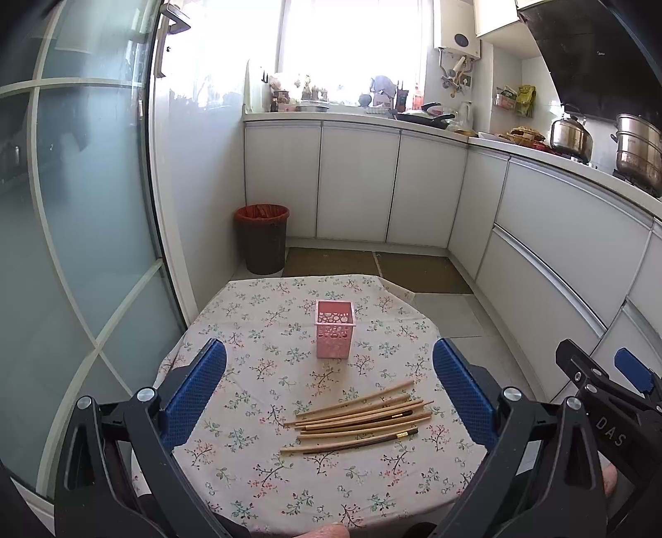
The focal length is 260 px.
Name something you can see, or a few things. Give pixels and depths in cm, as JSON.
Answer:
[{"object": "pink perforated holder", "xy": [335, 329], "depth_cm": 46.8}, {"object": "brown bin", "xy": [262, 238], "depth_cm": 113.7}]

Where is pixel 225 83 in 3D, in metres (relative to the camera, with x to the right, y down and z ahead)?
(-0.437, -0.774, 0.781)

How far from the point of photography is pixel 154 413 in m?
0.056

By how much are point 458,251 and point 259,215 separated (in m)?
1.117

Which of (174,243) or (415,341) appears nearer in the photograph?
(174,243)

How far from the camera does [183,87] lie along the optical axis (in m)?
0.521

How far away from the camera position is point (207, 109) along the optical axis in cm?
70.7

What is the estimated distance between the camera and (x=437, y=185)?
126.6 centimetres

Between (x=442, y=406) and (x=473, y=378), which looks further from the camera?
(x=442, y=406)

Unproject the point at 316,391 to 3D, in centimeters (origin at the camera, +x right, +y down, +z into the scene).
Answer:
(-2.7, 22.6, 43.9)

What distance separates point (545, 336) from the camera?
62.1cm

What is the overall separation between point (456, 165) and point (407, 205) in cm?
37.4

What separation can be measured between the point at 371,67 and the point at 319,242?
138.2 cm

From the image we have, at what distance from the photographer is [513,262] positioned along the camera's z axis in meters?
0.837

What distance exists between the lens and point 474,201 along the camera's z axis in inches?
45.05

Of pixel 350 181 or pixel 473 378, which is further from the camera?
pixel 350 181

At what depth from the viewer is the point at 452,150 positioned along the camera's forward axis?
1157mm

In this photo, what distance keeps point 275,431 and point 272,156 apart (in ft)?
3.997
